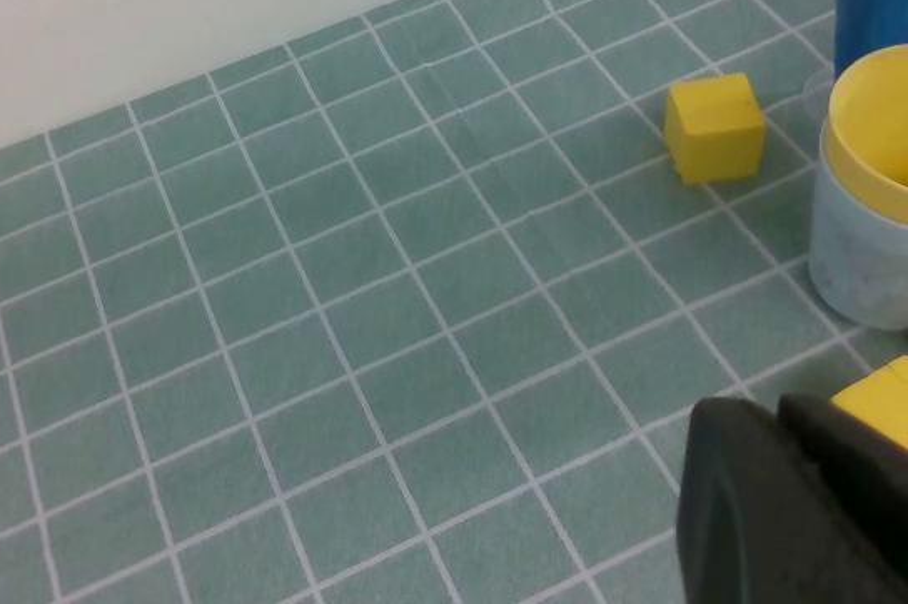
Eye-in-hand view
**Would you mind estimating how wide the yellow cube seen at [713, 129] is in centimeters? Number only.**
4.6

**At what distance from the camera does the yellow cube seen at [713, 129] appear in centimeters? Number only.**
46.9

**Need depth of the yellow cup from the camera. In centimeters, please. Number only.**
41.1

